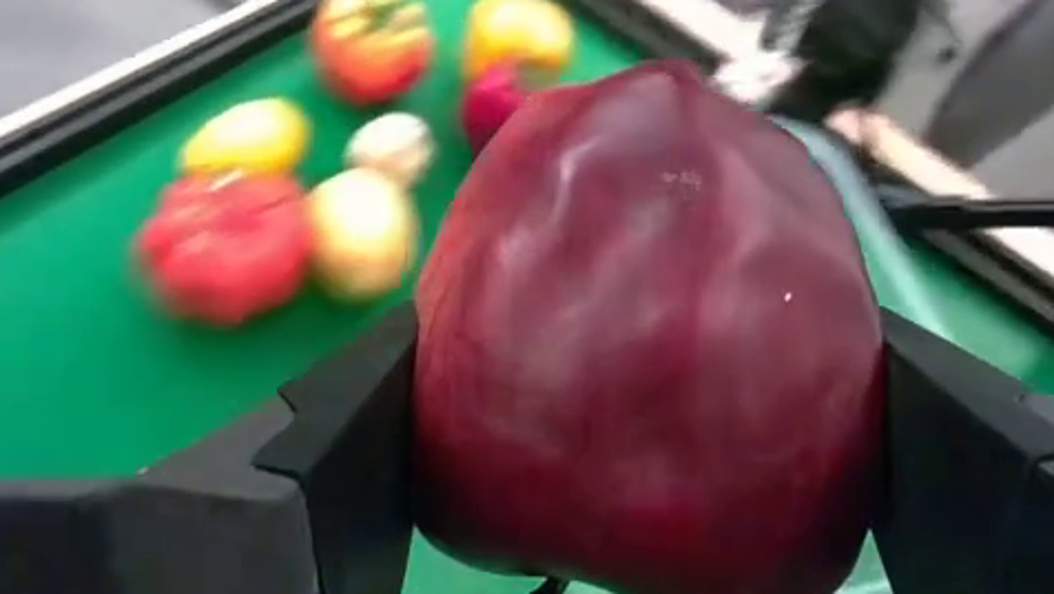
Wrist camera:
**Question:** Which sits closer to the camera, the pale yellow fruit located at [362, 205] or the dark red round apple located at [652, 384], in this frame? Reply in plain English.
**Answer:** Of the pale yellow fruit located at [362, 205] and the dark red round apple located at [652, 384], the camera is closer to the dark red round apple.

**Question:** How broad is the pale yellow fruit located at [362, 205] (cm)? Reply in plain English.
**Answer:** The real width of the pale yellow fruit located at [362, 205] is roughly 5.7 centimetres.

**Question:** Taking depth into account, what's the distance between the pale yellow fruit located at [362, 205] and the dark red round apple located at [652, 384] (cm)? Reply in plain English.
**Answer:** The pale yellow fruit located at [362, 205] and the dark red round apple located at [652, 384] are 34.0 centimetres apart.

